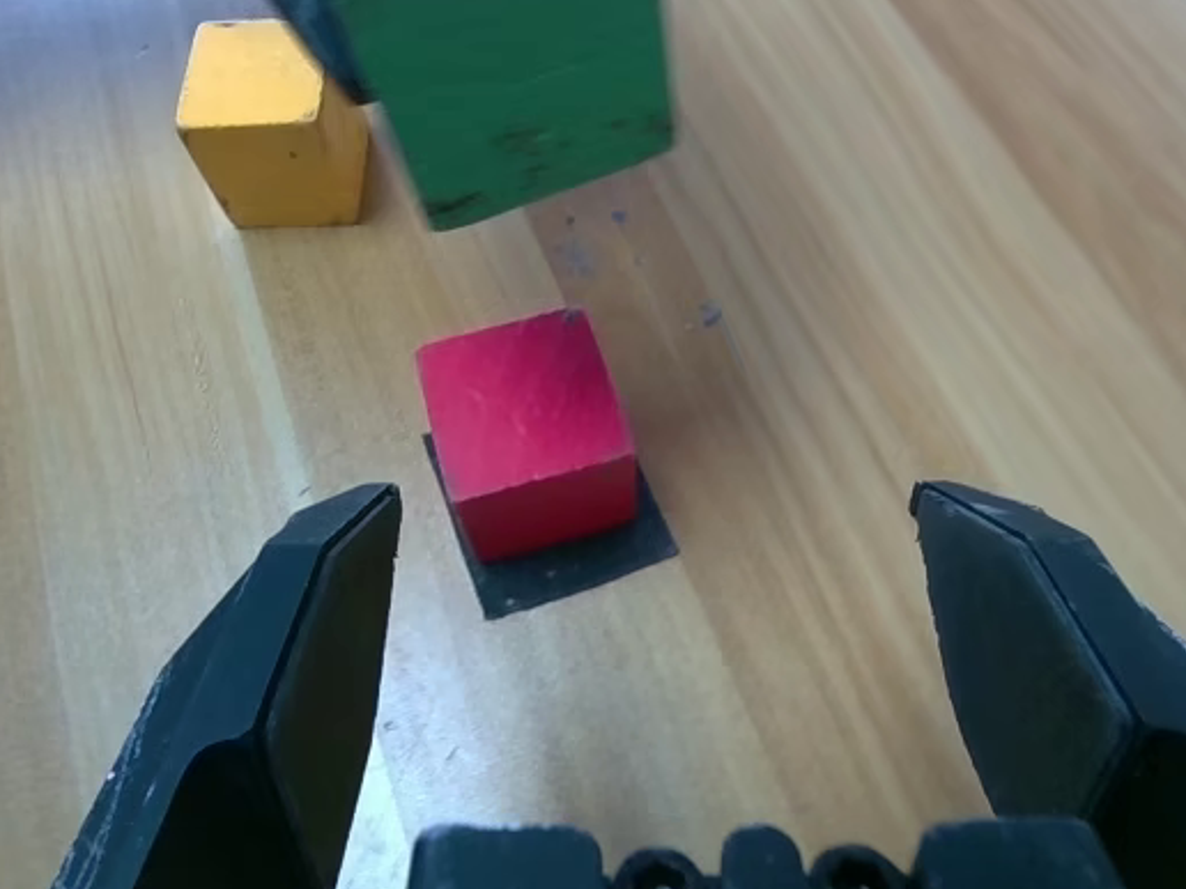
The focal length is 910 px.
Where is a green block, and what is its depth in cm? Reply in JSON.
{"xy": [511, 51], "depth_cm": 12.4}
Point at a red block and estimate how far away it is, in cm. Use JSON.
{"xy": [532, 435], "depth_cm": 20.1}
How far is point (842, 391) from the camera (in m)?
0.241
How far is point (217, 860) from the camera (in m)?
0.079
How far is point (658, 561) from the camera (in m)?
0.225
